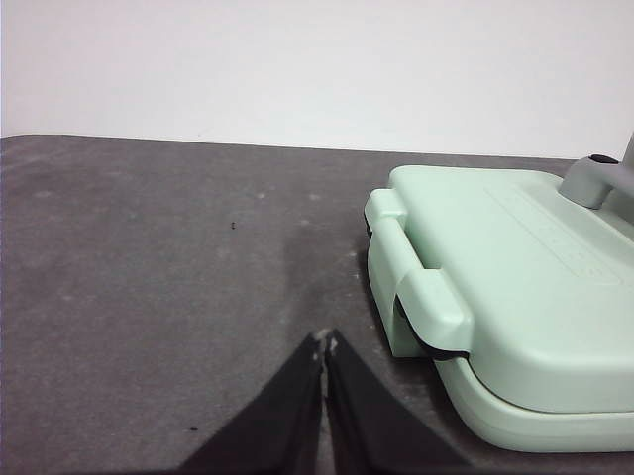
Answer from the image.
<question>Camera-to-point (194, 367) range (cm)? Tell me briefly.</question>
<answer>Depth: 28.0 cm.</answer>
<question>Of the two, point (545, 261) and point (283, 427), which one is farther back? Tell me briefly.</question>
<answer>Point (545, 261) is deeper.</answer>
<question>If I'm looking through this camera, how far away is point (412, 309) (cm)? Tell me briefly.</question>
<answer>Roughly 24.8 cm.</answer>
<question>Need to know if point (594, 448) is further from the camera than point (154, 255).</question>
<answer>No.</answer>
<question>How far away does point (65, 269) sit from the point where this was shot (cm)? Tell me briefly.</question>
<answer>It's 36.0 cm away.</answer>
